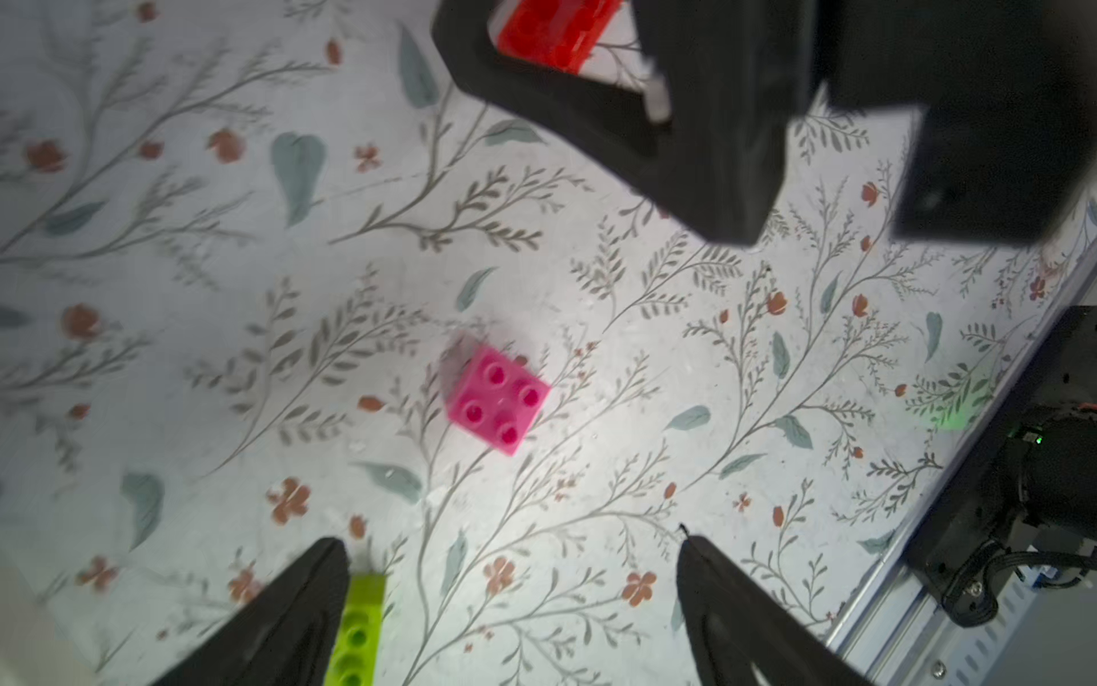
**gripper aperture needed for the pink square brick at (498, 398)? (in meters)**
Looks like 0.035 m.

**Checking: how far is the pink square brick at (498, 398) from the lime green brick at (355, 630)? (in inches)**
Just about 3.7 in.

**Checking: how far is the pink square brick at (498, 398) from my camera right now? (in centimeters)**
It's 15.3 cm away.

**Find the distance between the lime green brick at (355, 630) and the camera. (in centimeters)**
Depth: 14.1 cm.

